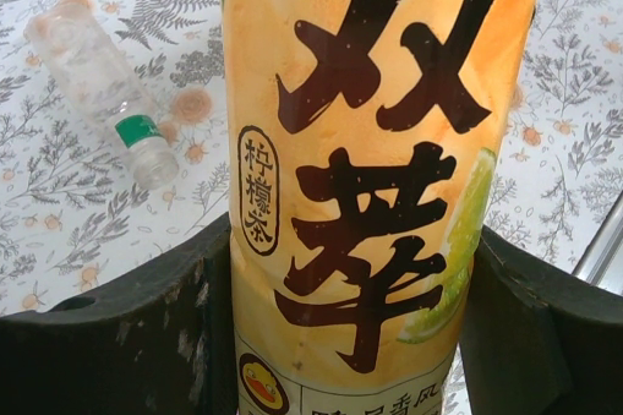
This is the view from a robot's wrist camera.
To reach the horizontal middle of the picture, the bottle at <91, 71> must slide right.
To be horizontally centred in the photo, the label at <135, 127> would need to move right.
